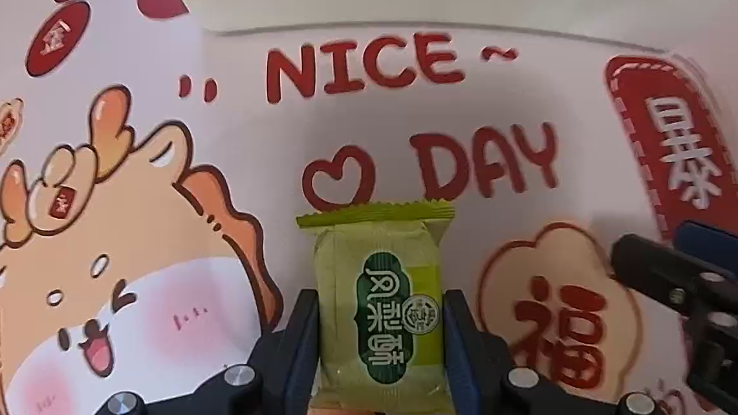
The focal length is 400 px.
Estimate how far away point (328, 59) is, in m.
0.176
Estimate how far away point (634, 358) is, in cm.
14.0
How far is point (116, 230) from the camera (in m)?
0.146
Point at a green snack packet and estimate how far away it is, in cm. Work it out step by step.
Location: (380, 314)
Endpoints: (375, 202), (375, 412)
Size in pixels = 412 - 202 = 210 px
Physical size ≈ 6.1 cm
Depth = focal length · physical size / size in pixels = 400 · 6.1 / 210 = 11.6 cm
